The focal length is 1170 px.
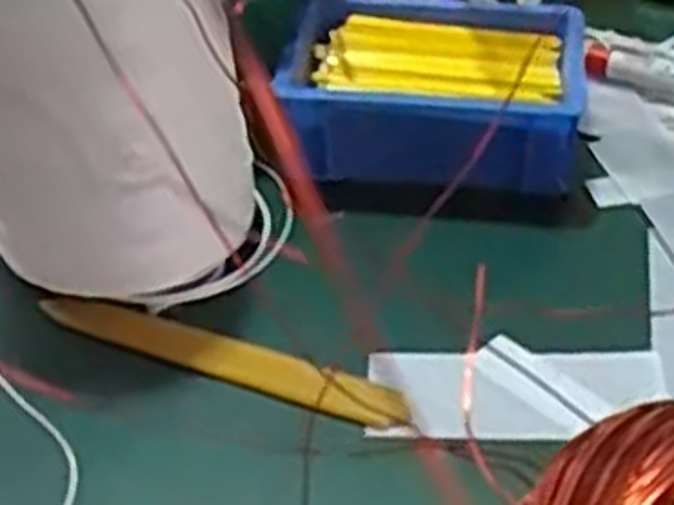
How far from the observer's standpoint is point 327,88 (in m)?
0.56

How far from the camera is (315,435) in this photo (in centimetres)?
46.8

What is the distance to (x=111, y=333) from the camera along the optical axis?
51.6 cm

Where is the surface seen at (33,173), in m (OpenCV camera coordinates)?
(-0.127, -0.033, 0.508)

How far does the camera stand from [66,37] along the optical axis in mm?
445

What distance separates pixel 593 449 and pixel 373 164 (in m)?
0.38

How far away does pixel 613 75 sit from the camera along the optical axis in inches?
24.72

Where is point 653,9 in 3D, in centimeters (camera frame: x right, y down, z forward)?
(18.8, -14.5, 68.4)

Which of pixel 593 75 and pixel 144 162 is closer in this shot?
pixel 144 162

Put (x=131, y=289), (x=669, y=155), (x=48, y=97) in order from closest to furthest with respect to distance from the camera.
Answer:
(x=48, y=97) → (x=131, y=289) → (x=669, y=155)

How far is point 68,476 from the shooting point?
45.8cm

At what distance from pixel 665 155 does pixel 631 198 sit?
0.04 metres

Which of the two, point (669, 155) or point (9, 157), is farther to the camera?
point (669, 155)

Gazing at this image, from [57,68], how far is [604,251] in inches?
10.17

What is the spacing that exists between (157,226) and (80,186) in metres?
0.04

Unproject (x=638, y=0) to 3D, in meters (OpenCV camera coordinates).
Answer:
(0.179, -0.150, 0.683)

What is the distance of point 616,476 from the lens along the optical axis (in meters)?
0.20

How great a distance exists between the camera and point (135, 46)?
454 mm

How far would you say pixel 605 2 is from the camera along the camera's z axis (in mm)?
669

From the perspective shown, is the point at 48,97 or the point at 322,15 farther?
the point at 322,15

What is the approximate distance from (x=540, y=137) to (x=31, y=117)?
0.736ft

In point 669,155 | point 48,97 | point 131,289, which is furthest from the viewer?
point 669,155
